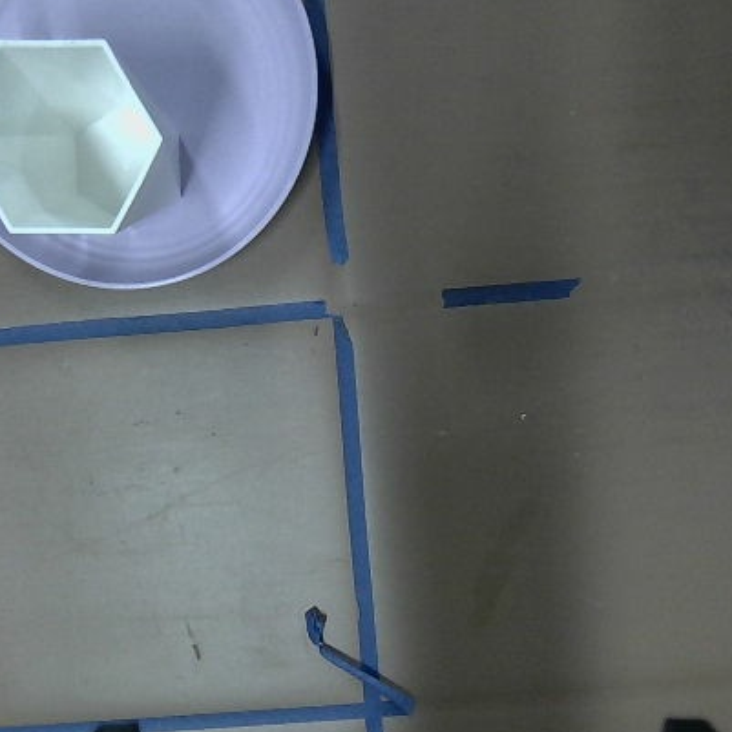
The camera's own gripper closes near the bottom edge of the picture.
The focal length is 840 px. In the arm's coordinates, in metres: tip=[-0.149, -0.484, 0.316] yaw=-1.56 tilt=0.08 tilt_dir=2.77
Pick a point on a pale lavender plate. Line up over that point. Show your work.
Pale lavender plate: pixel (219, 53)
Spot straight below the gripper: (378, 429)
Gap right in the picture ≈ -0.080 m
Gap up in the picture ≈ 0.197 m
Picture right, in the arm's axes = (cos(yaw), sin(yaw)) = (cos(-1.56), sin(-1.56)) = (0.011, -1.000)
Picture up, in the arm's axes = (-sin(yaw), cos(yaw)) = (1.000, 0.011)
Move = gap right * picture right + gap up * picture up = -0.080 * (0.011, -1.000) + 0.197 * (1.000, 0.011) = (0.196, 0.082) m
New position = tip + move = (-0.149, -0.484) + (0.196, 0.082) = (0.047, -0.402) m
Distance to move = sqrt(0.196^2 + 0.082^2) = 0.212 m
Already lined up (within 0.02 m)? 0.212 >= 0.02, so no
